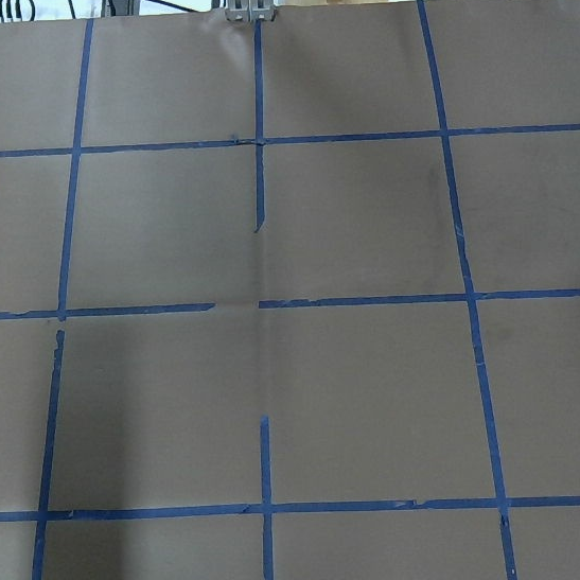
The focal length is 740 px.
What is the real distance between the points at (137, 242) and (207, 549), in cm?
38.4
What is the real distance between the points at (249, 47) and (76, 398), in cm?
55.0
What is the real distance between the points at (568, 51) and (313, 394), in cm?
60.4
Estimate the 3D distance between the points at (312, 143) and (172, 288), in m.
0.274
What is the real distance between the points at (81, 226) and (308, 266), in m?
0.294
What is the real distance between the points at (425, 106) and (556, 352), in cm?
37.2
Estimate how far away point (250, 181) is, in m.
0.954
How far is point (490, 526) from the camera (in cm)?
76.7
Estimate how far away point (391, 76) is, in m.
1.010
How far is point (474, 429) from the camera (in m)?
0.806
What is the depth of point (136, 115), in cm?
100.9
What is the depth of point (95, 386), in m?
0.855
